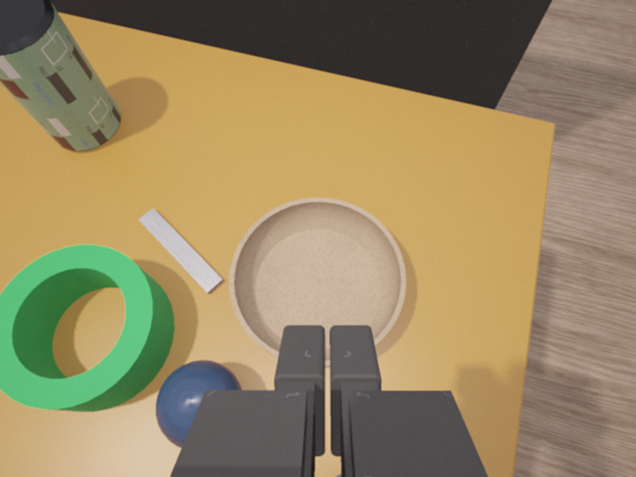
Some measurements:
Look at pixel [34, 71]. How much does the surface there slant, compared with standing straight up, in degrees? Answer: 0
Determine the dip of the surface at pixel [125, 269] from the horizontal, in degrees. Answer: 0
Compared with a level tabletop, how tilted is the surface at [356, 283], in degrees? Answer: 0
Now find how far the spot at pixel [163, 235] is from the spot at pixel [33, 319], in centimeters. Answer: 11.0
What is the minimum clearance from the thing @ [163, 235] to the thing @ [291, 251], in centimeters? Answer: 1.9
